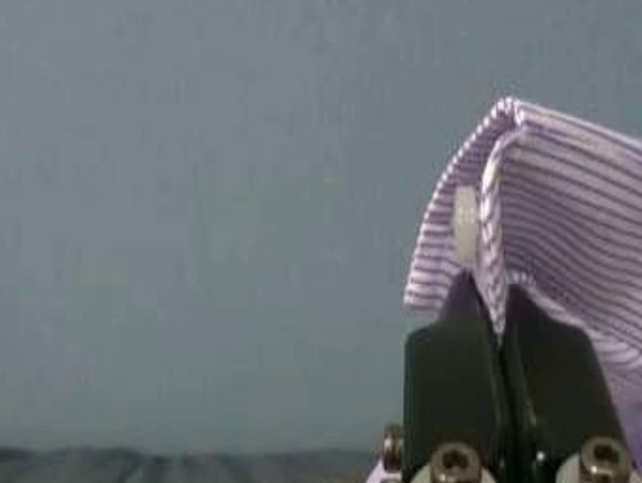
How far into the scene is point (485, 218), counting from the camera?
12.6cm

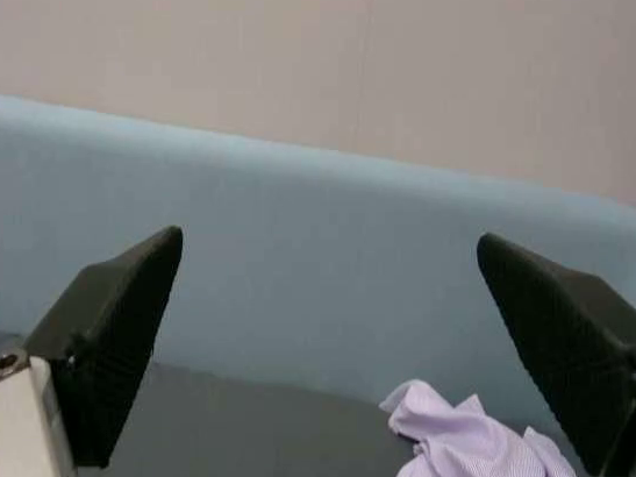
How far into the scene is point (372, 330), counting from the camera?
76.3cm

